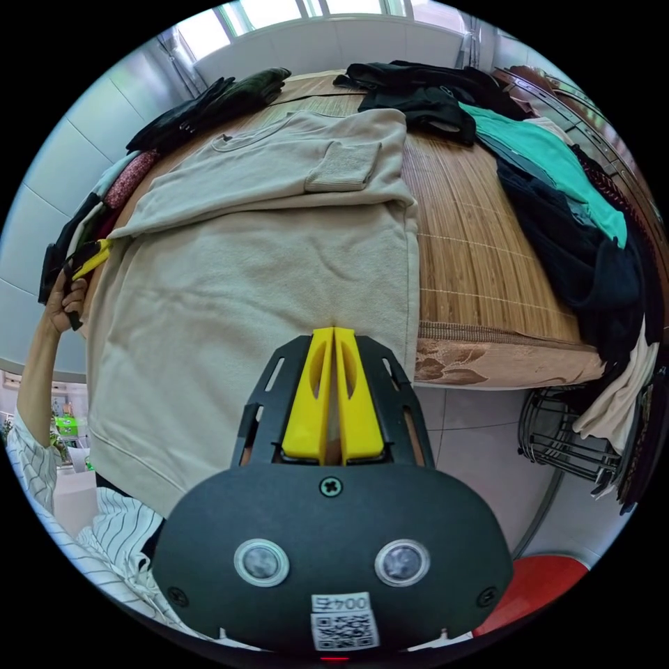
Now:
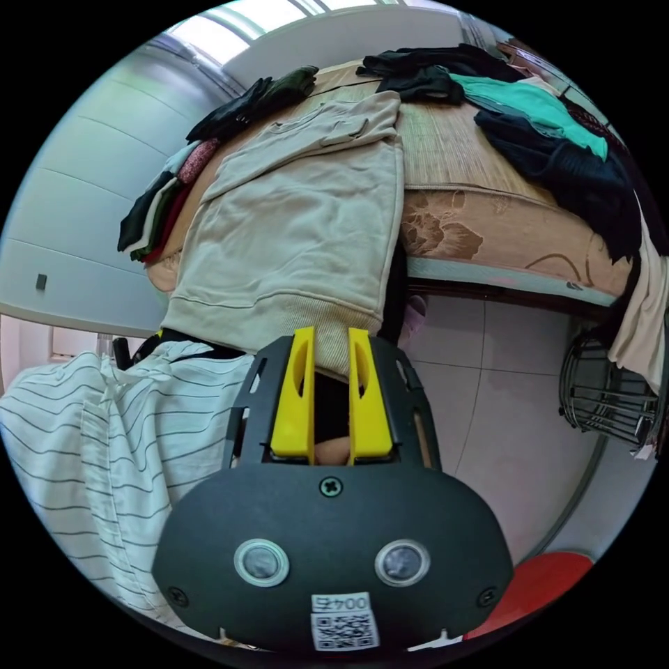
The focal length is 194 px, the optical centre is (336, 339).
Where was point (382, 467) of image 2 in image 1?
on the gripper
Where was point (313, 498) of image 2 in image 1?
on the gripper
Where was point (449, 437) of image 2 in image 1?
hidden
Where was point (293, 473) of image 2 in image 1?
on the gripper
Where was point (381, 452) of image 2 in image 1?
on the gripper
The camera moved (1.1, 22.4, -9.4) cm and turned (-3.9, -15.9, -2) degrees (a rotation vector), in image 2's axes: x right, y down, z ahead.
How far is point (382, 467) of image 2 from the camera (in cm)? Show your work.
Same point in image 1: it moves with the camera, so can't triangulate
Depth ≈ 4.9 cm
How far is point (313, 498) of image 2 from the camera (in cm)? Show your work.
Same point in image 1: it moves with the camera, so can't triangulate
Depth ≈ 4.2 cm
